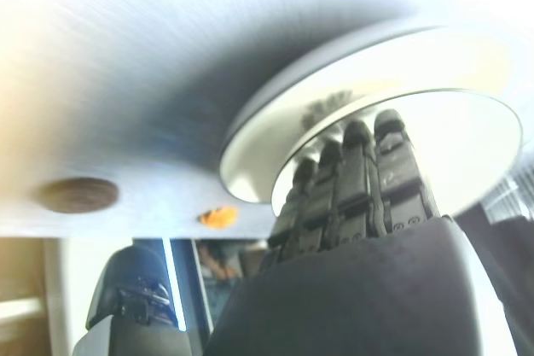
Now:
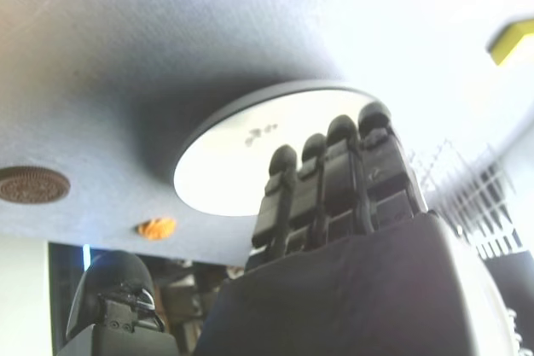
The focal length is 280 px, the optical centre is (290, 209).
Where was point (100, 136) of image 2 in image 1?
[133, 137]
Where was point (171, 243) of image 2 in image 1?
[235, 227]
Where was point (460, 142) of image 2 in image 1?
out of view
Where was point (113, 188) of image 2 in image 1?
[165, 186]
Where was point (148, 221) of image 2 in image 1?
[209, 211]
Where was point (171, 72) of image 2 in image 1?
[194, 45]
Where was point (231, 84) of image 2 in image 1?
[277, 47]
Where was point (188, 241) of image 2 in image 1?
[253, 223]
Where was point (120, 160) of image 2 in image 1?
[163, 159]
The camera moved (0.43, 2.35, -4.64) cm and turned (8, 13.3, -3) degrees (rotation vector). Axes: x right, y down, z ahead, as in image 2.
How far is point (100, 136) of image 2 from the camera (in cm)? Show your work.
Same point in image 1: (133, 137)
Lens distortion: small
Without the rotation = (133, 137) rotated by (-8, -13.3, 3) degrees = (44, 158)
Parallax in x = 44 − 100 = -56 px
Pixels from centre = 44 − 290 = -246 px
Depth = (focal length × move right − pixels from centre × move ahead) ÷ parallax = (280 × 0.43 − (-246) × (-4.64)) ÷ (-56) = (120.4 − 1141.44) ÷ (-56) = -1021.04 ÷ (-56) = 18.2 cm
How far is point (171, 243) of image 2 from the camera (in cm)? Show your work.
Same point in image 1: (235, 227)
Lens distortion: small
Without the rotation = (235, 227) rotated by (-8, -13.3, 3) degrees = (159, 265)
Parallax in y = 265 − 243 = 22 px
Pixels from centre = 265 − 209 = 56 px
Depth = (focal length × move down − pixels from centre × move ahead) ÷ parallax = (280 × 2.35 − 56 × (-4.64)) ÷ 22 = (658 − (-259.84)) ÷ 22 = 917.84 ÷ 22 = 41.7 cm
